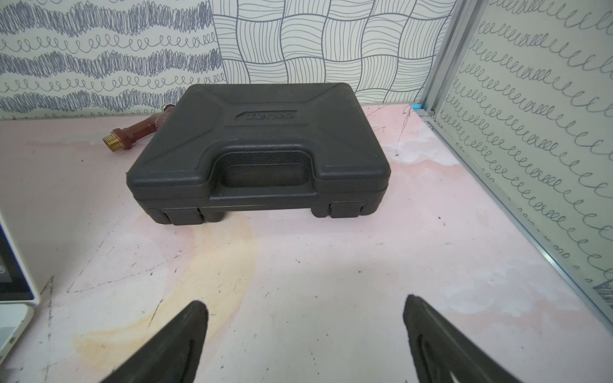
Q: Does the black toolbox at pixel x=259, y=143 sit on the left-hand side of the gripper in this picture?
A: Yes
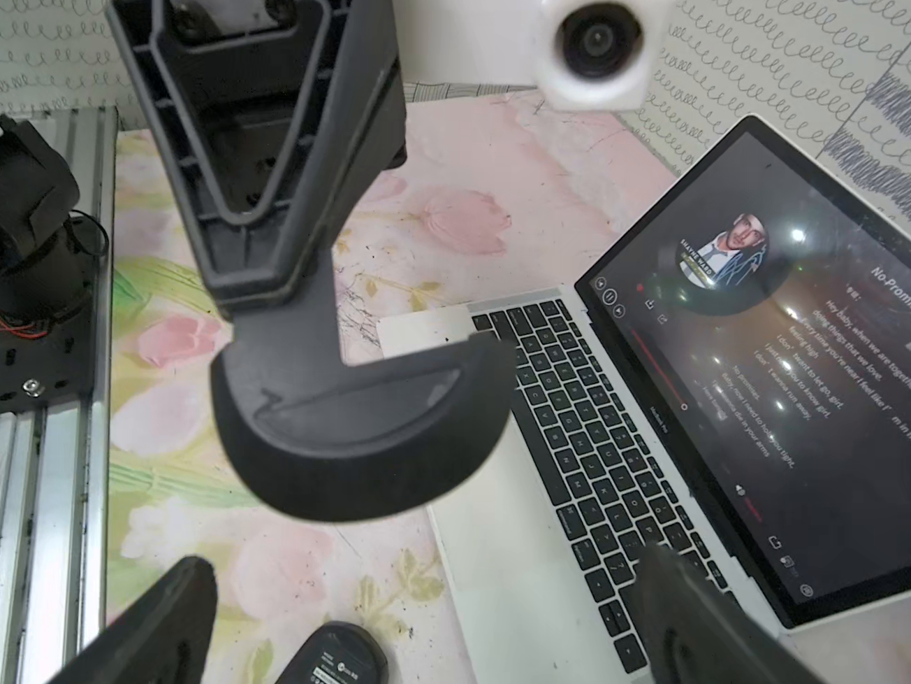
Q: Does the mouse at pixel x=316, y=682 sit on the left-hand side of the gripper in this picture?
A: Yes
